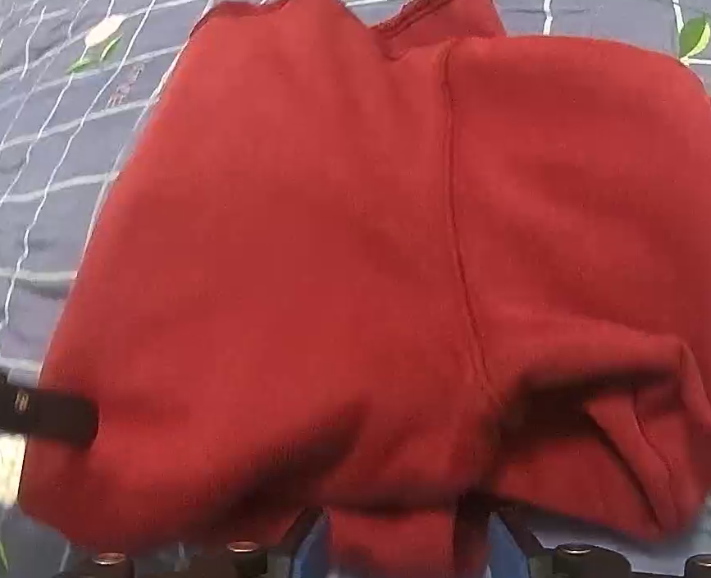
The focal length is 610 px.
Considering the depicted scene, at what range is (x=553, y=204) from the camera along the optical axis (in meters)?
0.187

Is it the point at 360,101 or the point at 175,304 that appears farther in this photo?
the point at 360,101

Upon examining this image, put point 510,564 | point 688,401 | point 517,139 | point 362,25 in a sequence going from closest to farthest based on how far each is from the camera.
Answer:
1. point 510,564
2. point 688,401
3. point 517,139
4. point 362,25

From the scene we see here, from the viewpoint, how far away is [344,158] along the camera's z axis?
0.226 m

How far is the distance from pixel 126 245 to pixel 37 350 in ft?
0.502

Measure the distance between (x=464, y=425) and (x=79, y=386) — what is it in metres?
0.142

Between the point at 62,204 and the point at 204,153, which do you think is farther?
the point at 62,204

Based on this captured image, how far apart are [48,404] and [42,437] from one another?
1.1 cm

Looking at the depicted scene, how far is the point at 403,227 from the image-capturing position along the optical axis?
206 mm

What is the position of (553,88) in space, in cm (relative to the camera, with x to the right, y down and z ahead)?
(6.9, -7.3, 20.3)

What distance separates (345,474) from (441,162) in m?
0.114

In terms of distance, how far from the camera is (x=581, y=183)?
18.4 centimetres

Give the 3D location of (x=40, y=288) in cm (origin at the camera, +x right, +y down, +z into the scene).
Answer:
(-20.1, -0.6, 35.4)

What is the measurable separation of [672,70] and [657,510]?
14.6cm

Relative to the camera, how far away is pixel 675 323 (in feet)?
0.515

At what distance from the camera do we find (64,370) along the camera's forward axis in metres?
0.217

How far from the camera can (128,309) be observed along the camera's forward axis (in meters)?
0.216

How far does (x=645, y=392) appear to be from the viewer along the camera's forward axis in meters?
0.154

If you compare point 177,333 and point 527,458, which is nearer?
point 527,458

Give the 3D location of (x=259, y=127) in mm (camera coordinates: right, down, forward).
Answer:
(-39, -65, 239)

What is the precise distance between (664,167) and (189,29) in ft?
1.285

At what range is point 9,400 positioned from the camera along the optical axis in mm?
168

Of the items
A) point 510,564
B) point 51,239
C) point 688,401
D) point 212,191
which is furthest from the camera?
point 51,239
